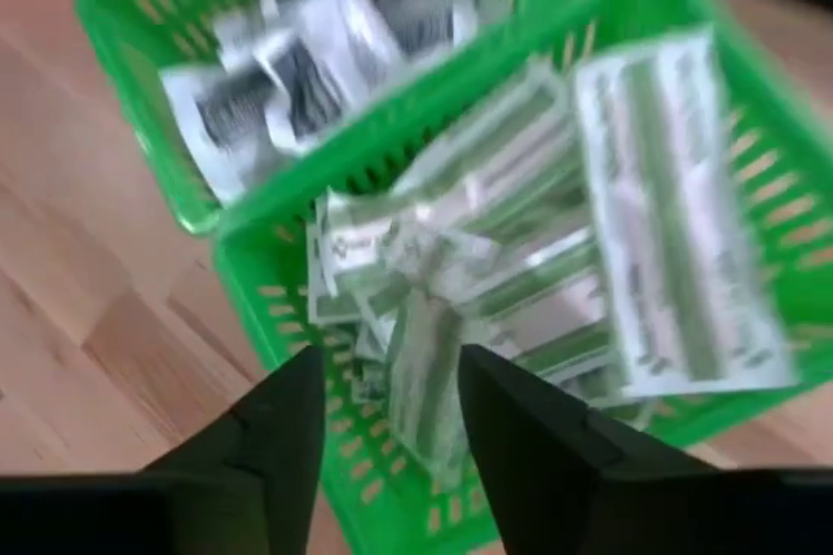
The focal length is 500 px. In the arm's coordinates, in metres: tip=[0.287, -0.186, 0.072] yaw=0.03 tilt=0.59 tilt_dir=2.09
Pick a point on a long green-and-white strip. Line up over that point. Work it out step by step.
Long green-and-white strip: at (676, 208)
Spot straight below the gripper: (426, 359)
Error right in the image ≈ 0.065 m
Error up in the image ≈ 0.037 m
Image right, in the arm's axes = (cos(yaw), sin(yaw)) = (cos(0.03), sin(0.03)) = (1.000, 0.030)
Image up, in the arm's axes = (-sin(yaw), cos(yaw)) = (-0.030, 1.000)
Move = error right × image right + error up × image up = 0.065 × (1.000, 0.030) + 0.037 × (-0.030, 1.000) = (0.064, 0.039) m
Target = tip + move = (0.287, -0.186) + (0.064, 0.039) = (0.351, -0.147) m
Distance to move = √(0.064² + 0.039²) = 0.075 m
Lined up before the move (within 0.02 m)? 0.075 ≥ 0.02, so no
